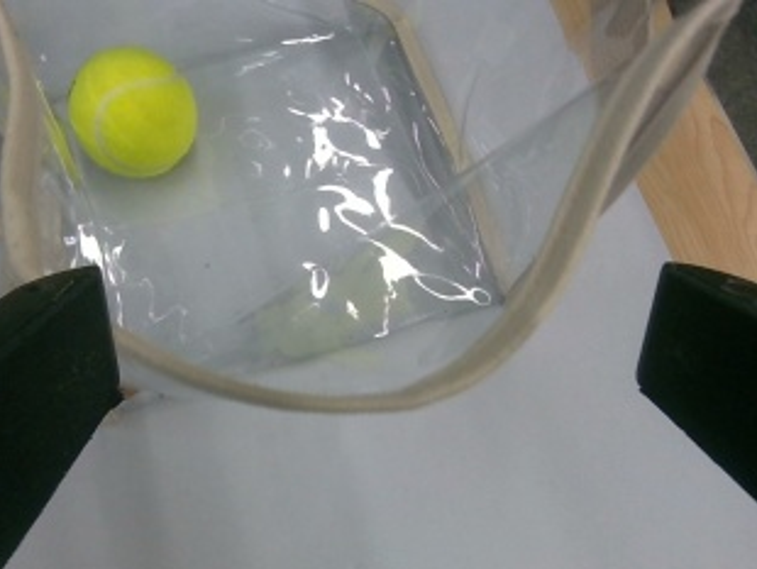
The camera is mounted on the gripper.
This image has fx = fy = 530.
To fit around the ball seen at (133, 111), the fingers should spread 6.5 cm.
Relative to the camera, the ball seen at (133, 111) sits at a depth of 27.2 cm.
